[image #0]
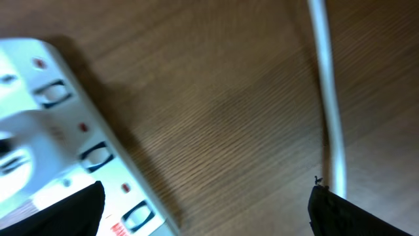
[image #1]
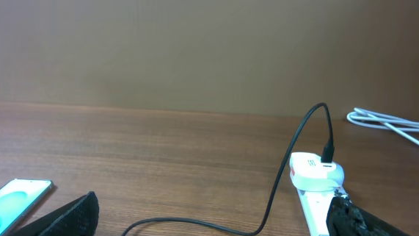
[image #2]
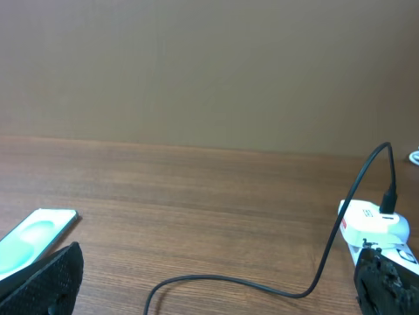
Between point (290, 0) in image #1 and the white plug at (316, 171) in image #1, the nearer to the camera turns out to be the white plug at (316, 171) in image #1.
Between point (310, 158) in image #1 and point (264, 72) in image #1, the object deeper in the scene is point (264, 72) in image #1.
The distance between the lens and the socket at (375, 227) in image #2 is 311 mm.
